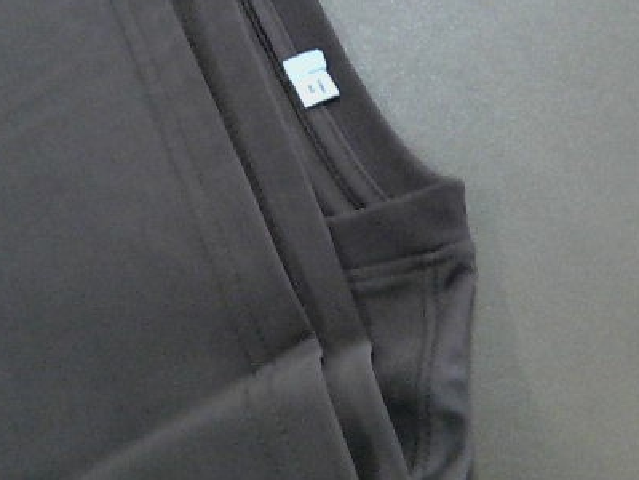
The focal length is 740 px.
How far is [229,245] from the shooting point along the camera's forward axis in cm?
22.2

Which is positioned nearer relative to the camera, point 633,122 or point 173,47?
point 633,122

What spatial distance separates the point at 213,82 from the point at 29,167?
6.7 cm

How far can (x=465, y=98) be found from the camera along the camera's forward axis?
0.749 ft

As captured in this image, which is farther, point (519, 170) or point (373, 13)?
point (373, 13)

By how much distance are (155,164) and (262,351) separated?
0.072 m

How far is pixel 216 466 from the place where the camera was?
0.652 ft

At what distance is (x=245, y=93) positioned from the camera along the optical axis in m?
0.235

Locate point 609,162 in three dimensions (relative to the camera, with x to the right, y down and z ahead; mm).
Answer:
(85, -23, 216)

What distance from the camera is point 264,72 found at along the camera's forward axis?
0.237m

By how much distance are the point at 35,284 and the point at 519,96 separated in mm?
161

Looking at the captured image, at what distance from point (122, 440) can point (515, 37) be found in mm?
170

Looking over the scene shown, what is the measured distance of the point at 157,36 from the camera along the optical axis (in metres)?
0.251

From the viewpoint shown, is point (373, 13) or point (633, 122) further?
point (373, 13)

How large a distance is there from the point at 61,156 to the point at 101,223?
0.030 metres

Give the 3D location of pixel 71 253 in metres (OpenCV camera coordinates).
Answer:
(-0.078, 0.004, 0.231)

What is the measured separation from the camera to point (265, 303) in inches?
8.45

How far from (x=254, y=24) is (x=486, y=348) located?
0.128 meters

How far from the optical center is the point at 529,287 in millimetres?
208

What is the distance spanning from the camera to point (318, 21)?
9.48 inches

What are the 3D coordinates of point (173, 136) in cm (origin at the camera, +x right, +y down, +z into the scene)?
(-4.7, -3.3, 23.8)
